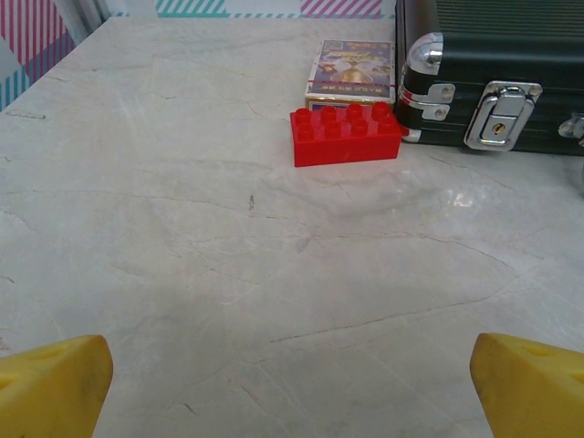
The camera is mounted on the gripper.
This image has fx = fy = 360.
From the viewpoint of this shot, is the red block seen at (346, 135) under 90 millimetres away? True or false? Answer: False.
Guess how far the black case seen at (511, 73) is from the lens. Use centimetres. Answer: 17.6 centimetres.
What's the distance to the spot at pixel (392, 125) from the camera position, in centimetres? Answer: 21.1 centimetres.
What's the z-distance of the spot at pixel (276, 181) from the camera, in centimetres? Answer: 21.4 centimetres.
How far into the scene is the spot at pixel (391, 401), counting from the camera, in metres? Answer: 0.135 metres.
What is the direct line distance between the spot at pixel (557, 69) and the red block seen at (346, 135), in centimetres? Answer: 10.6 centimetres.
